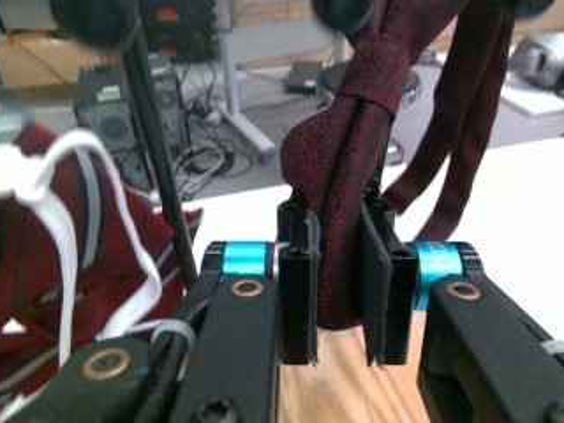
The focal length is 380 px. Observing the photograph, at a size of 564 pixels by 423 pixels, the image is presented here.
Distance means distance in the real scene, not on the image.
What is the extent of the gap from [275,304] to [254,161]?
1544 millimetres

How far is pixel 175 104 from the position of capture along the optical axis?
1469 mm

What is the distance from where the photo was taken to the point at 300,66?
2.247 metres

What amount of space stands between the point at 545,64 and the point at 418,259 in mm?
2447

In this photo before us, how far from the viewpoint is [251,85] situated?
2233 millimetres

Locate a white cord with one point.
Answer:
[66, 251]

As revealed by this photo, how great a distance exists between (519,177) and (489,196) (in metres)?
0.049

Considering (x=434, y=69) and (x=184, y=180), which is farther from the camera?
(x=434, y=69)

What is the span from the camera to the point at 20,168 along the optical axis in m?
0.088

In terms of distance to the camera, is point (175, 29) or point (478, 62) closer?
point (478, 62)

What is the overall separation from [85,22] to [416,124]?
1.952 meters

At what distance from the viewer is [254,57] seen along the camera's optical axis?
5.455ft

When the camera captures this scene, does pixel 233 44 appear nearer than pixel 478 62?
No

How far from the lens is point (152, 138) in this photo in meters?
0.131

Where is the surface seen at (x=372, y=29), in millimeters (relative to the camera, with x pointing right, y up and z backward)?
(26, 51, -106)

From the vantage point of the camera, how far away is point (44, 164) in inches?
3.58

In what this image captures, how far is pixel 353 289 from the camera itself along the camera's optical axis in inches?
3.77

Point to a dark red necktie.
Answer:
(353, 168)

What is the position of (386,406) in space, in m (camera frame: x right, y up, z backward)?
(0.051, -0.095, -0.185)
